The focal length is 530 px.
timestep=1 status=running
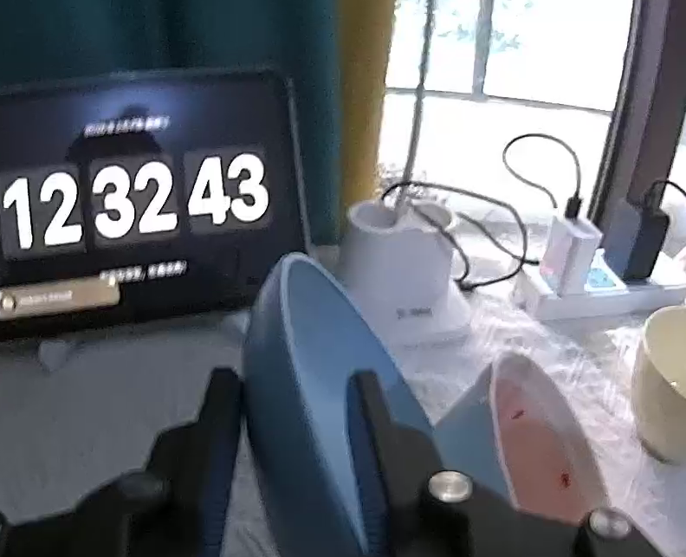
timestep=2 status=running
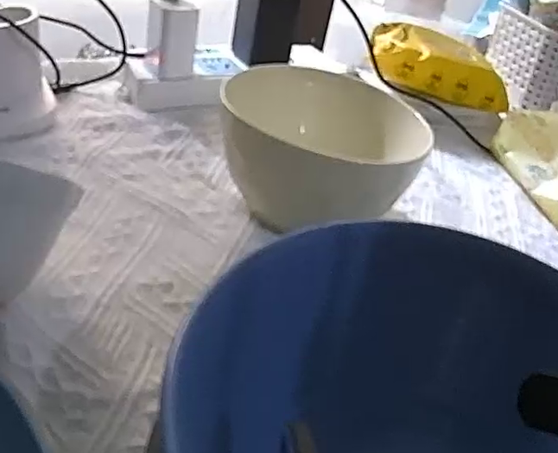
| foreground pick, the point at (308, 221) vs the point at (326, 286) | the point at (326, 286) |
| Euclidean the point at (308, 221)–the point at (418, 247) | 9.9cm |
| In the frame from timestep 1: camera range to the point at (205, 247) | 36.7cm |
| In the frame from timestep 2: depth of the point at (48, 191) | 17.6cm |
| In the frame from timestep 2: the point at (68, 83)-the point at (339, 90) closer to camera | the point at (339, 90) |
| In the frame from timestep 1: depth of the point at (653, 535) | 25.3cm |
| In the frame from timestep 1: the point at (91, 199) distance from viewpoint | 33.2cm |
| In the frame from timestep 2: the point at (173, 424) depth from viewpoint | 9.9cm |
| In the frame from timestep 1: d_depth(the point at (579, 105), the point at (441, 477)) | 193.1cm |
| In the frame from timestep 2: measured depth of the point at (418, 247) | 18.4cm |
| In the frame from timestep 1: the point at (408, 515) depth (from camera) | 7.9cm |
